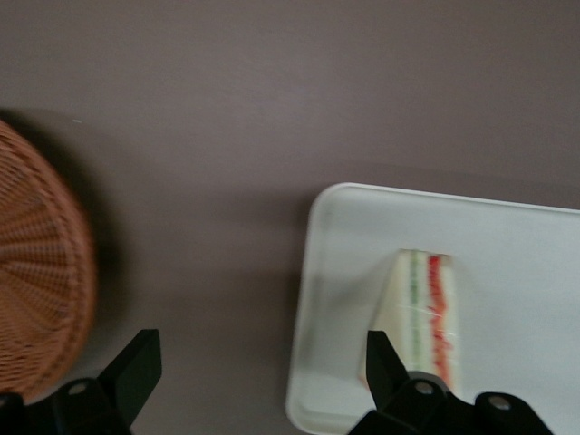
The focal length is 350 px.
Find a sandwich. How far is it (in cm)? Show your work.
Position in the image: (420, 312)
Edges: (372, 320), (457, 320)
Size in pixels = 457 - 372 = 85 px
Physical size ≈ 8.0 cm
Depth = focal length × physical size / size in pixels = 350 × 8.0 / 85 = 32.9 cm
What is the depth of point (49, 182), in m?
0.271
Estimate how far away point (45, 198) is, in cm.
27.6
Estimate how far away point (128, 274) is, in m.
0.348
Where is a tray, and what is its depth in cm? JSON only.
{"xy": [516, 253], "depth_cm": 33.1}
